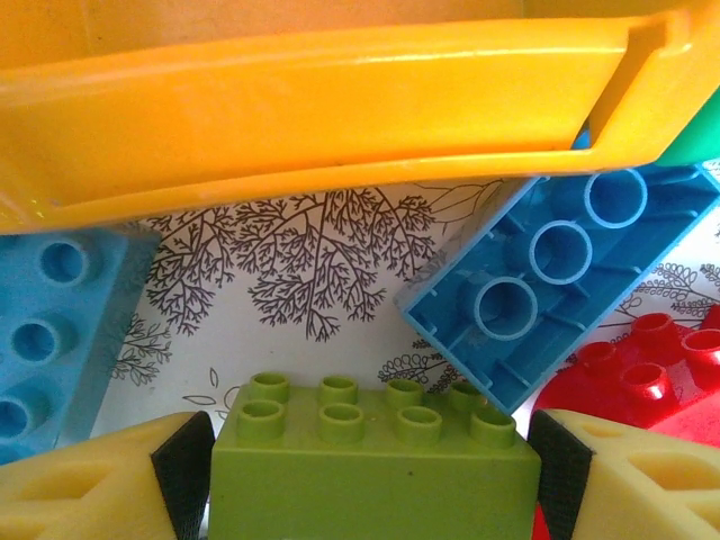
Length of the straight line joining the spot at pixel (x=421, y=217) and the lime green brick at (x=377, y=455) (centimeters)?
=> 5.6 centimetres
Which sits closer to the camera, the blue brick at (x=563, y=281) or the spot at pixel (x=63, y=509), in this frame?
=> the spot at pixel (x=63, y=509)
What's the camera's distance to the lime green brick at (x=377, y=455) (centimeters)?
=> 8.2 centimetres
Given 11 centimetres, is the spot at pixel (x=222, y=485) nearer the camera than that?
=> yes
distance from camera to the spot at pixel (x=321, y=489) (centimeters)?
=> 8.1 centimetres
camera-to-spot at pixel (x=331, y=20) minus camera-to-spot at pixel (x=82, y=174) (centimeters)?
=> 3.2 centimetres
